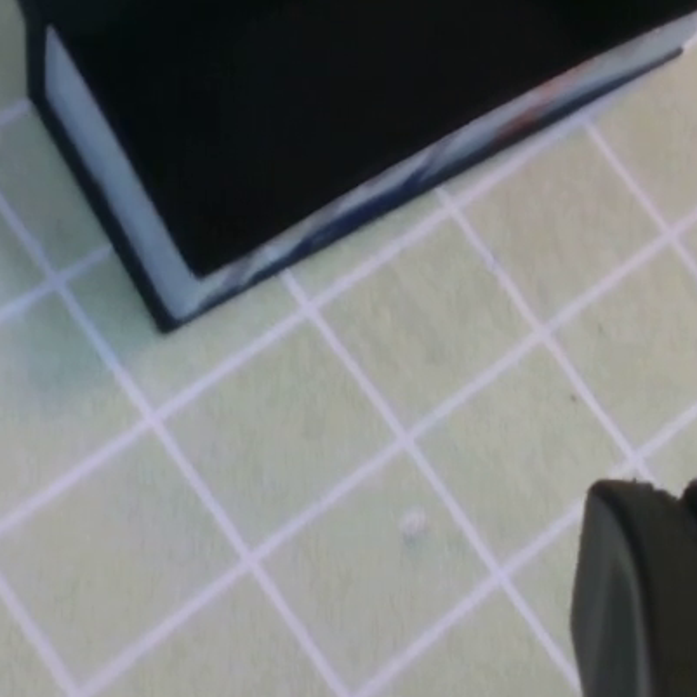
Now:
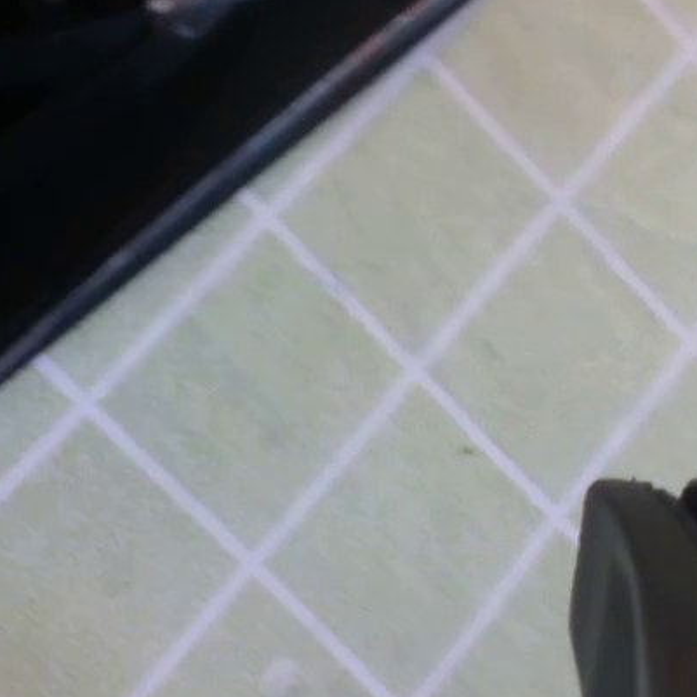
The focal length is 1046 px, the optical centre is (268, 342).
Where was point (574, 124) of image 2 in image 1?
[687, 183]
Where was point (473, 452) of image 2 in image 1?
[577, 399]
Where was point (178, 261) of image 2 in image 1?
[385, 226]
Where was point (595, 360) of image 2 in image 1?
[680, 354]
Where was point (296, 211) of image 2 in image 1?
[472, 207]
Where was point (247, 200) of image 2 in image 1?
[440, 193]
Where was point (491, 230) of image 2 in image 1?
[613, 246]
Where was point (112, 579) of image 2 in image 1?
[309, 427]
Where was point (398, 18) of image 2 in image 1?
[567, 75]
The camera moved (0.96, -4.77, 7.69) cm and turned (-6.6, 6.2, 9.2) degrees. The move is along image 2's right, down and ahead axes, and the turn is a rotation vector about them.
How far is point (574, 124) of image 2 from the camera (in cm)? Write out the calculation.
Same point in image 1: (687, 183)
Lens distortion: small
Corrected for the turn = (687, 183) rotated by (6.6, -6.2, -9.2) degrees = (531, 9)
Disparity in y = 9 - 124 = -115 px
Pixels from centre = 9 - 342 = -333 px
Depth = (focal length * move down - pixels from centre * move ahead) / disparity = (1046 * (-4.77) - (-333) * 7.69) / (-115) = (-4989.42 - (-2560.77)) / (-115) = -2428.65 / (-115) = 21.1 cm
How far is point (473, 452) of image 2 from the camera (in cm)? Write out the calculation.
Same point in image 1: (577, 399)
Lens distortion: small
Corrected for the turn = (577, 399) rotated by (6.6, -6.2, -9.2) degrees = (454, 239)
Disparity in y = 239 - 452 = -213 px
Pixels from centre = 239 - 342 = -103 px
Depth = (focal length * move down - pixels from centre * move ahead) / disparity = (1046 * (-4.77) - (-103) * 7.69) / (-213) = (-4989.42 - (-792.07)) / (-213) = -4197.35 / (-213) = 19.7 cm
